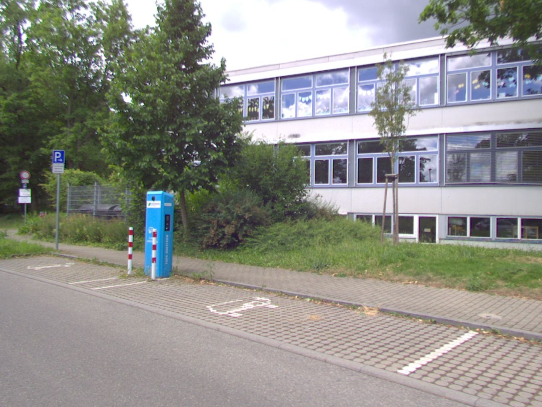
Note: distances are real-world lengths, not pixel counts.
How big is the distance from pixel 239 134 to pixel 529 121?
46.0 ft

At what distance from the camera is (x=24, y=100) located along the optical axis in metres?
34.0

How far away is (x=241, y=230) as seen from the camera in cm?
1243

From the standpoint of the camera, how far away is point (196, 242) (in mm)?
13315

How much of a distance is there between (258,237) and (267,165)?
306 cm

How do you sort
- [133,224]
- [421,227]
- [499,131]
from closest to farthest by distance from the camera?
1. [133,224]
2. [499,131]
3. [421,227]

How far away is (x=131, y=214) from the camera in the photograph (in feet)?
48.8

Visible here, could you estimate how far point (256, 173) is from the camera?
15.0 meters

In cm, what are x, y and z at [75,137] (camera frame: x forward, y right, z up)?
(3154, -1401, 460)

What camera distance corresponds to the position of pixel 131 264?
35.3 feet

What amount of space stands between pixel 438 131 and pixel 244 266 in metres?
14.2

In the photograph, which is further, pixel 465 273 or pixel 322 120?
pixel 322 120

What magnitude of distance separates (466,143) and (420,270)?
1714 centimetres

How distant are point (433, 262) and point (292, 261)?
10.6ft

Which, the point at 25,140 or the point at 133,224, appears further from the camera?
the point at 25,140

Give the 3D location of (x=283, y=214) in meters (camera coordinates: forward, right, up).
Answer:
(13.94, 0.43, -0.35)

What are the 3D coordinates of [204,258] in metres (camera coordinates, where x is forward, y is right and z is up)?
(11.80, -1.79, -1.45)

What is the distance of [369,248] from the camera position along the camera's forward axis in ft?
36.9

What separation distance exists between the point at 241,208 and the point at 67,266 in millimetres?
4796

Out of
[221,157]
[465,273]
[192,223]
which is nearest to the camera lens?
[465,273]

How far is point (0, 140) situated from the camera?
35574 millimetres

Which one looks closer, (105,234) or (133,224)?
(133,224)

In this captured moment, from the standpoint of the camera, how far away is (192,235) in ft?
41.6
